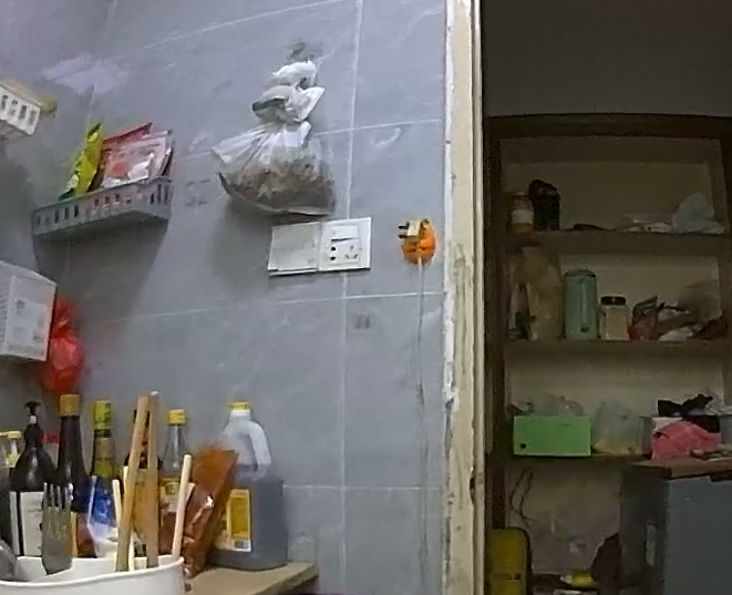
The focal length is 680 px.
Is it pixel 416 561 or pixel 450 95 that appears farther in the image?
pixel 450 95

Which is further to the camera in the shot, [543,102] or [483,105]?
[543,102]

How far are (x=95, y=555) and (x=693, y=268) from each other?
2.077 meters

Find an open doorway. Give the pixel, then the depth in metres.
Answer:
[666, 362], 2.153 metres

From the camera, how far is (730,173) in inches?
82.93

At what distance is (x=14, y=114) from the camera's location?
3.235 ft

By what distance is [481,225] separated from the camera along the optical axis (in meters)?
1.099

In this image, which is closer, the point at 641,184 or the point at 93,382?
the point at 93,382

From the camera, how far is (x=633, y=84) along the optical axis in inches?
88.45

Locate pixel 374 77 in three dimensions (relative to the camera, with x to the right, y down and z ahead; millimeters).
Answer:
(6, -392, 1161)

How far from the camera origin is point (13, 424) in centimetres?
108.4

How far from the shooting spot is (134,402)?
116.0 centimetres

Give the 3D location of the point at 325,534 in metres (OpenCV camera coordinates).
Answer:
(-0.068, 0.364, 1.014)

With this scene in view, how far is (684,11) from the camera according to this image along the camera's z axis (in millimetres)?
1768

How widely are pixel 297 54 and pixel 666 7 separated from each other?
120.7cm

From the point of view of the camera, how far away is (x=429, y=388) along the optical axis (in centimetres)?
102.1

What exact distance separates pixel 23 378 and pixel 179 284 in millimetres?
332

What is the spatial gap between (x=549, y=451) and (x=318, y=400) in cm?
121.8
